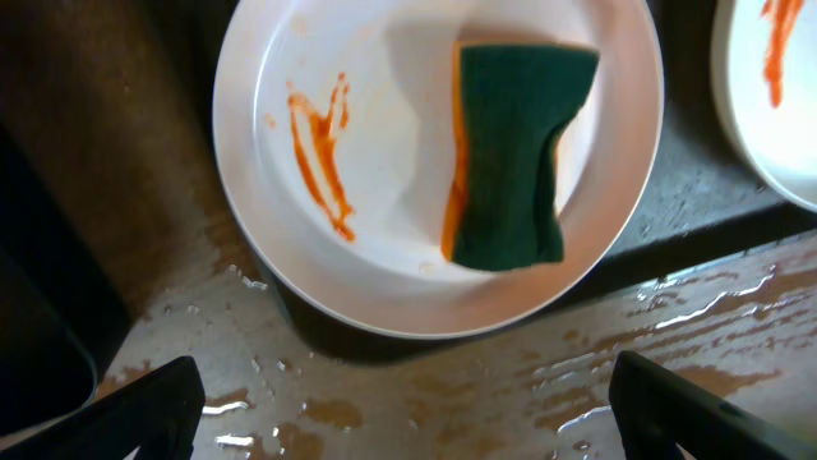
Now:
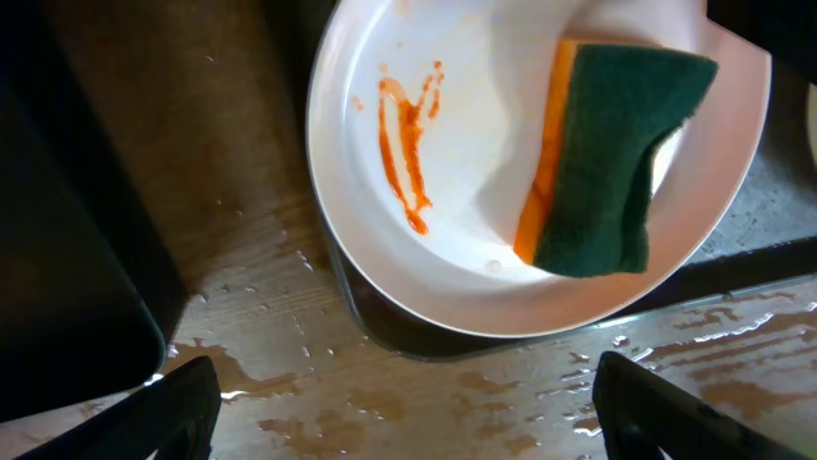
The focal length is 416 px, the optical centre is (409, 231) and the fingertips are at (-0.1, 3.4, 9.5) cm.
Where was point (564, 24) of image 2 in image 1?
[461, 26]
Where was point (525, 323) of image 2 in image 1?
[461, 322]
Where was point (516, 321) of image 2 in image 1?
[451, 320]
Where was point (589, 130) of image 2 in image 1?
[483, 129]
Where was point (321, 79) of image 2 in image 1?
[224, 102]
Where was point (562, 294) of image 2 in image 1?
[495, 290]
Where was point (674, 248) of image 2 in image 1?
[599, 235]
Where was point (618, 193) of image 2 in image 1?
[523, 186]
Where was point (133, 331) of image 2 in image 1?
[65, 359]
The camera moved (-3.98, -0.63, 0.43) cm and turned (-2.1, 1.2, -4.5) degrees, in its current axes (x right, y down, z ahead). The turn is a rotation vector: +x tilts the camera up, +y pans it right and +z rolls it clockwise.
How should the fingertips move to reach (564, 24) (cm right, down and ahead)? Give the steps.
Match in image 1: (461, 26)
Lens distortion: small
Corrected for the turn = (461, 26) rotated by (2.1, -1.2, 4.5) degrees = (470, 12)
Parallax in x = 470 − 564 = -94 px
Pixels from centre = 470 − 409 = 61 px
Depth = (focal length × move right − pixels from centre × move ahead) ÷ parallax = (416 × (-3.98) − 61 × 0.43) ÷ (-94) = (-1655.68 − 26.23) ÷ (-94) = -1681.91 ÷ (-94) = 17.9 cm
Right of the camera = (x − centre x) × depth ÷ focal length = (564 − 409) × 17.9 ÷ 416 = 6.7 cm
Down from the camera = (y − centre y) × depth ÷ focal length = (24 − 231) × 17.9 ÷ 416 = -8.9 cm
From the fingertips = (right, down, depth) − fingertips = (6.7, -8.9, 17.9) − (-0.1, 3.4, 9.5) = (6.8, -12.3, 8.4) cm
Between the fingers? no
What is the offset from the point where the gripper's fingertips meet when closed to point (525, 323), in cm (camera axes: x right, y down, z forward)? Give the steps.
Match in image 1: (461, 322)
Lens distortion: small
Corrected for the turn = (461, 322) rotated by (2.1, -1.2, 4.5) degrees = (445, 309)
Parallax in x = 445 − 525 = -80 px
Pixels from centre = 445 − 409 = 36 px
Depth = (focal length × move right − pixels from centre × move ahead) ÷ parallax = (416 × (-3.98) − 36 × 0.43) ÷ (-80) = (-1655.68 − 15.48) ÷ (-80) = -1671.16 ÷ (-80) = 20.9 cm
Right of the camera = (x − centre x) × depth ÷ focal length = (525 − 409) × 20.9 ÷ 416 = 5.8 cm
Down from the camera = (y − centre y) × depth ÷ focal length = (323 − 231) × 20.9 ÷ 416 = 4.6 cm
From the fingertips = (right, down, depth) − fingertips = (5.8, 4.6, 20.9) − (-0.1, 3.4, 9.5) = (5.9, 1.2, 11.4) cm
Between the fingers? no
